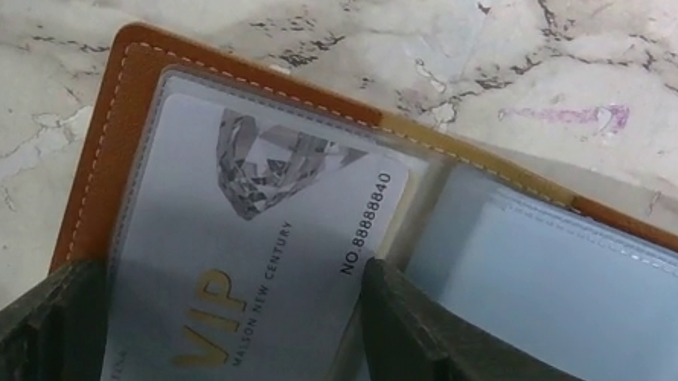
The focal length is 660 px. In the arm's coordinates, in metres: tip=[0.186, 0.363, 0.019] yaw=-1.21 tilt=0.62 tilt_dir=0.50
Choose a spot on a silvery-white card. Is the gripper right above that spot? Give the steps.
Silvery-white card: pixel (264, 198)
Where the gripper would land: (233, 275)
Offset right in the picture: about 0.008 m
Offset up in the picture: about 0.021 m
Picture right, in the arm's axes = (cos(yaw), sin(yaw)) = (cos(-1.21), sin(-1.21)) = (0.353, -0.936)
Picture up, in the arm's axes = (-sin(yaw), cos(yaw)) = (0.936, 0.353)
Move = offset right * picture right + offset up * picture up = 0.008 * (0.353, -0.936) + 0.021 * (0.936, 0.353) = (0.022, 0.000) m
Target = tip + move = (0.186, 0.363) + (0.022, 0.000) = (0.208, 0.363) m
Distance to move = sqrt(0.022^2 + 0.000^2) = 0.022 m
Lined up (within 0.02 m)? 0.022 >= 0.02, so no
